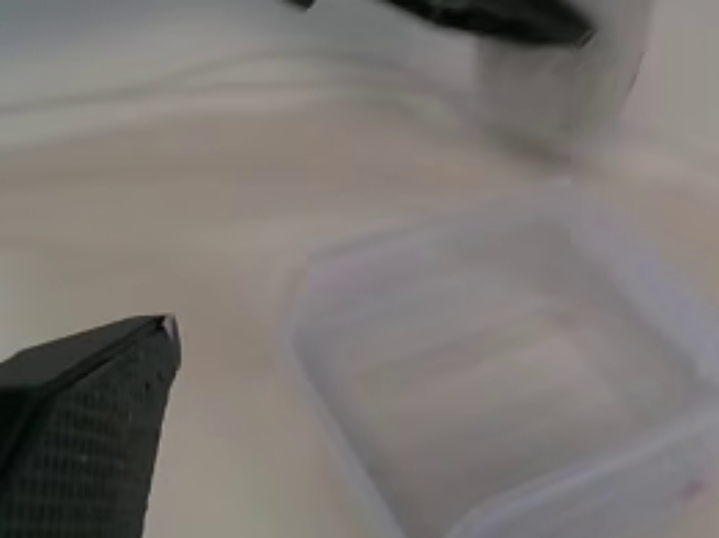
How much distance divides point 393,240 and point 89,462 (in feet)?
0.993

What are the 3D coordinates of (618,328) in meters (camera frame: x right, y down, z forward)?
(0.085, 0.019, 0.349)

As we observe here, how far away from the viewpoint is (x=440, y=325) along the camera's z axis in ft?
1.152

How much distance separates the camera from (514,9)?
1.002 feet

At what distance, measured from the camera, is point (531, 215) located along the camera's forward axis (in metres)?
0.393

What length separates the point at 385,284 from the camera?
0.366 metres

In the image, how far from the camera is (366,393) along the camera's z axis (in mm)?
329

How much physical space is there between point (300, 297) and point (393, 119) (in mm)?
113

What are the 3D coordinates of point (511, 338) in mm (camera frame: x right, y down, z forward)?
(49, 22, 345)

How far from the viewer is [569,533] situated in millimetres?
290

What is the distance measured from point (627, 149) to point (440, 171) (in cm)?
7.9

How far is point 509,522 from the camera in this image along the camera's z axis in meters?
0.292

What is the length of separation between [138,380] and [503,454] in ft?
0.744

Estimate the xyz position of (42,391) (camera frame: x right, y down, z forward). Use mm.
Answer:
(-22, 8, 79)

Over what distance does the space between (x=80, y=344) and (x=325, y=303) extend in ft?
0.876

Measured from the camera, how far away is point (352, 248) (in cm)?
37.9

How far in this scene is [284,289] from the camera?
1.197 ft

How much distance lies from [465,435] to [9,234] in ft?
0.584
